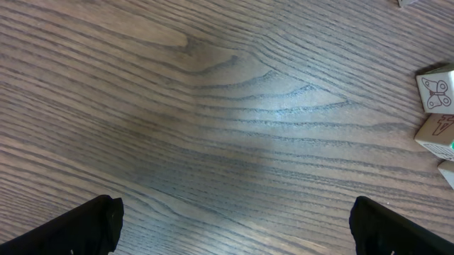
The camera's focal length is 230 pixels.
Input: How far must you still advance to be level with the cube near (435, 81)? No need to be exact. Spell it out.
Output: nine centimetres
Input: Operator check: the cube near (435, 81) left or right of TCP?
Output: right
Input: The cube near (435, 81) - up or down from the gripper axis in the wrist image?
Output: up
